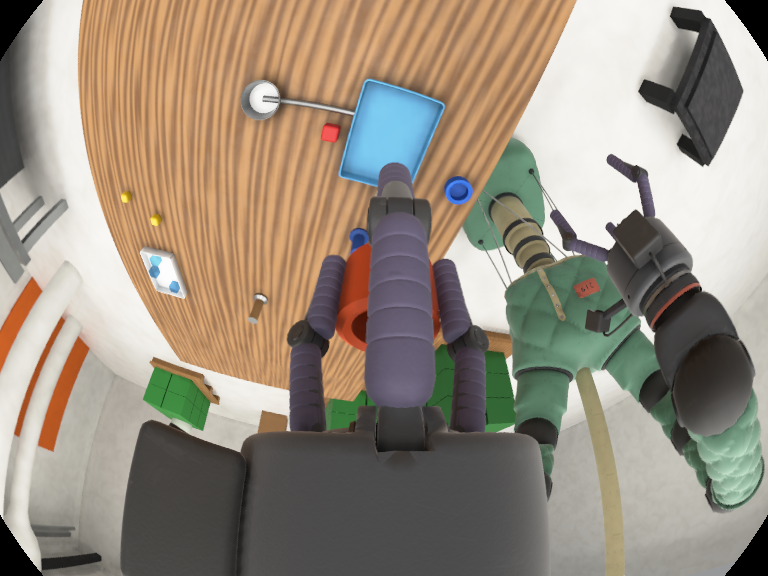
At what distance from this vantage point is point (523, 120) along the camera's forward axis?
0.971 m

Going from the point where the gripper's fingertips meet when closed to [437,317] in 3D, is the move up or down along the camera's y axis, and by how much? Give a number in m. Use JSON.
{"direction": "down", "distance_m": 0.031}

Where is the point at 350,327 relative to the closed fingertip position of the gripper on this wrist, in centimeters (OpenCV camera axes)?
(-2.0, 3.7, 0.0)

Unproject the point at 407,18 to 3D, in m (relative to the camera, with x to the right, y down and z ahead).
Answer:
(0.035, -0.399, 0.254)

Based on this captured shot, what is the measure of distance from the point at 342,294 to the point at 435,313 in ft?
0.147

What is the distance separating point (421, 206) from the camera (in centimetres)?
6.6

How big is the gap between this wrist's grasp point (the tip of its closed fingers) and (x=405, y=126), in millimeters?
363

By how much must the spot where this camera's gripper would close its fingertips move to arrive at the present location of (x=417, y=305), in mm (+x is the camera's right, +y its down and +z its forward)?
(3, 21, -78)

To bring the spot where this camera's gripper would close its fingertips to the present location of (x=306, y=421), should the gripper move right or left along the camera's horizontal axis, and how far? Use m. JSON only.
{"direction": "left", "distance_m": 0.030}

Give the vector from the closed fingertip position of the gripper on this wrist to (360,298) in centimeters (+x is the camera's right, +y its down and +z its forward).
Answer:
(-1.3, 2.2, -1.5)

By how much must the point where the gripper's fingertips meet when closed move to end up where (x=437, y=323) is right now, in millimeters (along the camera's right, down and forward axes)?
(22, 34, -5)

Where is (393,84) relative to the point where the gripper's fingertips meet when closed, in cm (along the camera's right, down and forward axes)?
(1.2, -30.3, 20.9)

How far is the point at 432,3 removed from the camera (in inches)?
9.10

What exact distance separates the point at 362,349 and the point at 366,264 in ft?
0.153

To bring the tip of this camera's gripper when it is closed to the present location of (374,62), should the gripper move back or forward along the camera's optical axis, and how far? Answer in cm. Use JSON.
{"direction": "forward", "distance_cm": 18.2}

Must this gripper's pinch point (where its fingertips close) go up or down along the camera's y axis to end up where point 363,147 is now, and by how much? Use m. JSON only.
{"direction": "up", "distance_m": 0.225}

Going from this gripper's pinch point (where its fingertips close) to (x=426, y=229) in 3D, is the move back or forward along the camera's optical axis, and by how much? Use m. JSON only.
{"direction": "back", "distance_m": 0.064}

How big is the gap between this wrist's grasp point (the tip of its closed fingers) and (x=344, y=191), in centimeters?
40.3

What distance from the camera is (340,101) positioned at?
0.360m

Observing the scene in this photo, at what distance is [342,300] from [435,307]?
43 mm
